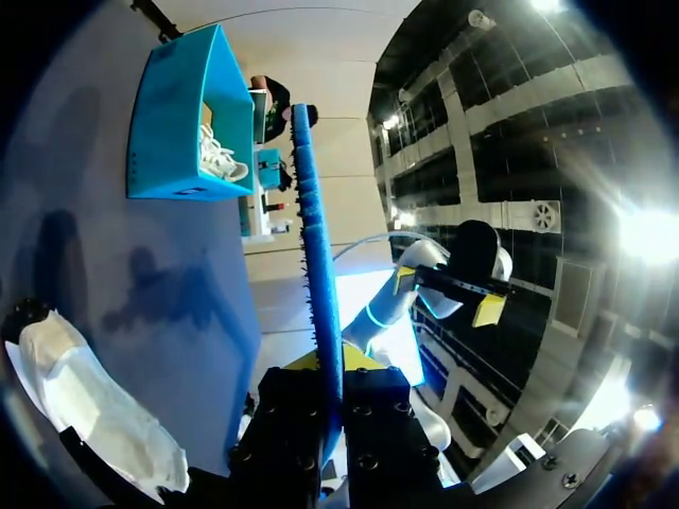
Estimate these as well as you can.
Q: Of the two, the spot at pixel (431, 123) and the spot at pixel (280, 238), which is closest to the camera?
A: The spot at pixel (280, 238).
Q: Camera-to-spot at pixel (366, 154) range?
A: 7.9 feet.
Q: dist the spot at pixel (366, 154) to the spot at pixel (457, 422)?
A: 20.8 feet.
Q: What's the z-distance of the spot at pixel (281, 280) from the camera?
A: 7.1 feet.
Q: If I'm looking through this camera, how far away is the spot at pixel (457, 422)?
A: 13.3 feet.
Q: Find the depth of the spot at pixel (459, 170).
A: 12.0 feet.
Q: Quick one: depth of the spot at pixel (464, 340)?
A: 13.5 feet.
